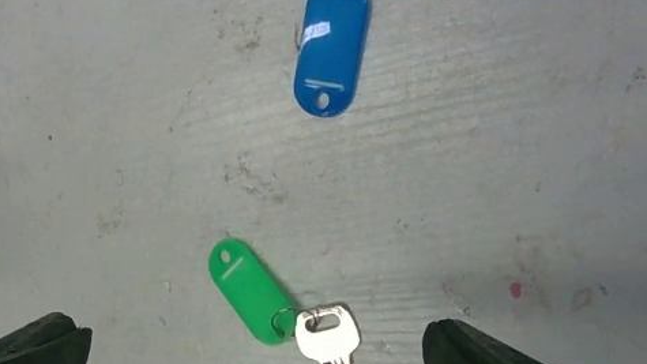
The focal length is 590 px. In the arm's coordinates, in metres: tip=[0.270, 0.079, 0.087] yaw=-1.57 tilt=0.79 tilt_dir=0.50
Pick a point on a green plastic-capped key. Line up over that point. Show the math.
Green plastic-capped key: pixel (258, 297)
Spot straight below the gripper: (354, 256)
Gap right in the image ≈ -0.038 m
Gap up in the image ≈ -0.019 m
Image right, in the arm's axes = (cos(yaw), sin(yaw)) = (cos(-1.57), sin(-1.57)) = (0.001, -1.000)
Image up, in the arm's axes = (-sin(yaw), cos(yaw)) = (1.000, 0.001)
Move = gap right * image right + gap up * image up = -0.038 * (0.001, -1.000) + (-0.019) * (1.000, 0.001) = (-0.019, 0.038) m
Goal = tip + move = (0.270, 0.079) + (-0.019, 0.038) = (0.251, 0.117) m
Distance to move = sqrt((-0.019)^2 + 0.038^2) = 0.042 m
Lined up before moving (within 0.02 m)? 0.042 >= 0.02, so no
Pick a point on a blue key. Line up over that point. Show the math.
Blue key: pixel (334, 32)
Spot straight below the gripper: (354, 256)
Gap right in the image ≈ -0.009 m
Gap up in the image ≈ 0.081 m
Image right, in the arm's axes = (cos(yaw), sin(yaw)) = (cos(-1.57), sin(-1.57)) = (0.001, -1.000)
Image up, in the arm's axes = (-sin(yaw), cos(yaw)) = (1.000, 0.001)
Move = gap right * image right + gap up * image up = -0.009 * (0.001, -1.000) + 0.081 * (1.000, 0.001) = (0.081, 0.009) m
Goal = tip + move = (0.270, 0.079) + (0.081, 0.009) = (0.351, 0.088) m
Distance to move = sqrt(0.081^2 + 0.009^2) = 0.081 m
Lined up before moving (within 0.02 m)? 0.081 >= 0.02, so no
